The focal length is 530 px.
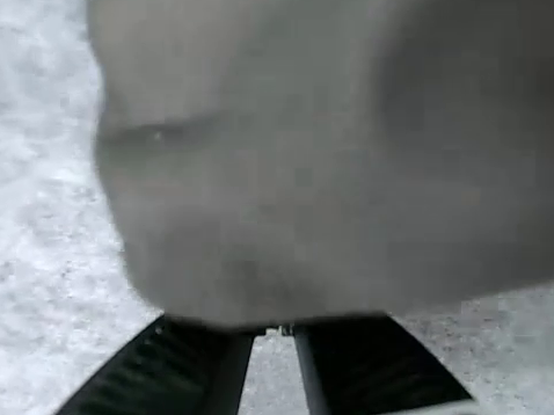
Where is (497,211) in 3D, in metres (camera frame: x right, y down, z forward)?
(0.050, 0.001, 0.117)

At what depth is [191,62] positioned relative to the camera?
108mm

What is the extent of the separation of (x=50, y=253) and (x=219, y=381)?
0.07m

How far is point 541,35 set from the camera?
0.327 ft

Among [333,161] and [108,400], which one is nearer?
[108,400]

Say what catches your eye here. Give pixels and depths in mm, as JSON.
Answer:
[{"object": "dark shirt", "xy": [383, 117], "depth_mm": 109}]

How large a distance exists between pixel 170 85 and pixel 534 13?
74 mm

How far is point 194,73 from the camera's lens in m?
0.11

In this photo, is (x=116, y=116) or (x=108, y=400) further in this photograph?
(x=116, y=116)

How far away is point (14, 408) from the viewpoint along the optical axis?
0.19 metres

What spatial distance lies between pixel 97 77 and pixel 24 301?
0.260 feet

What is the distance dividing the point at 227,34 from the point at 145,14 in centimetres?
1.7

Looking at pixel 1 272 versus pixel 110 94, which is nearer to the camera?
pixel 110 94

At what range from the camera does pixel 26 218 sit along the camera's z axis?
0.14 metres

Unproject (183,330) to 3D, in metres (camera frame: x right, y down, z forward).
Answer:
(-0.018, 0.024, 0.104)

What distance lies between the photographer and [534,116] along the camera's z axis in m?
0.11

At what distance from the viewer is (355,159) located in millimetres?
114

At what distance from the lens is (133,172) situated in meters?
0.12
